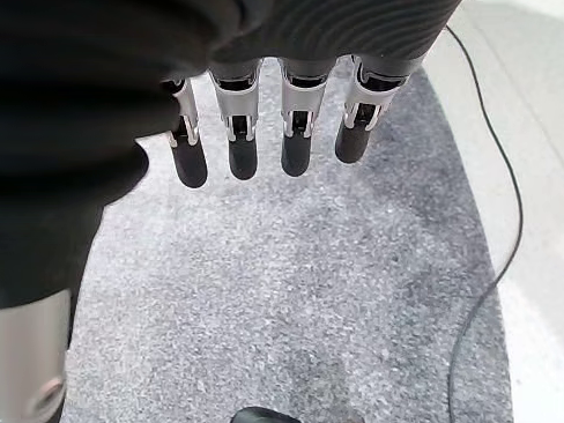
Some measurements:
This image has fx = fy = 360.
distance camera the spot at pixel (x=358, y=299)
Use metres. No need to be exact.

Approximately 0.57 m.

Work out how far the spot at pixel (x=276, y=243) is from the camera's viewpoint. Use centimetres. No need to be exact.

Approximately 63 cm.

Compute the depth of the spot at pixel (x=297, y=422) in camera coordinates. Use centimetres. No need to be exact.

Approximately 48 cm.

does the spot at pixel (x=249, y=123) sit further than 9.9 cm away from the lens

Yes.

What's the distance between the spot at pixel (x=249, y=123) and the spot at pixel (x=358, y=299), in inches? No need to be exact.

Approximately 18 in.

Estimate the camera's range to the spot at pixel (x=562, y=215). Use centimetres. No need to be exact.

Approximately 64 cm.

